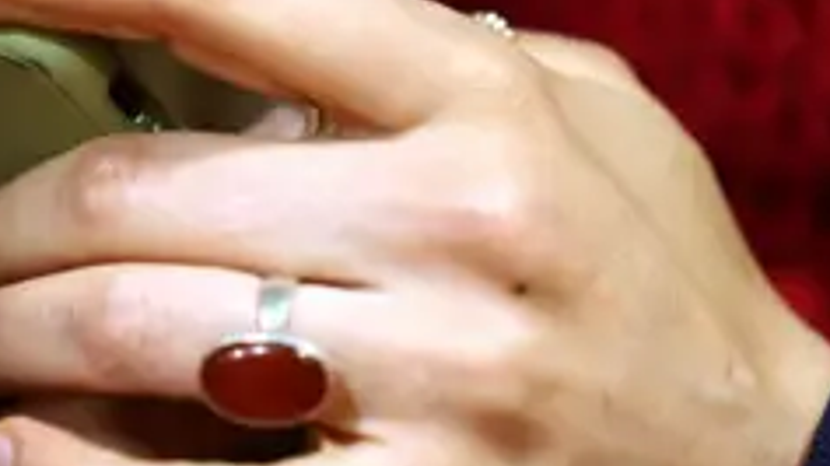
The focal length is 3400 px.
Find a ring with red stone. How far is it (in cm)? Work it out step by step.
Pixel: (267, 369)
Edges: (250, 425), (292, 282)
Size in the image = sqrt((292 - 250)^2 + (425 - 282)^2) = 149 px
True size ≈ 1.7 cm
Depth = focal length * true size / size in the image = 3400 * 1.7 / 149 = 38.8 cm
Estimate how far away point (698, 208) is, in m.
0.420
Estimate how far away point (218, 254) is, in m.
0.391
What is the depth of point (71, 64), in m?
0.408
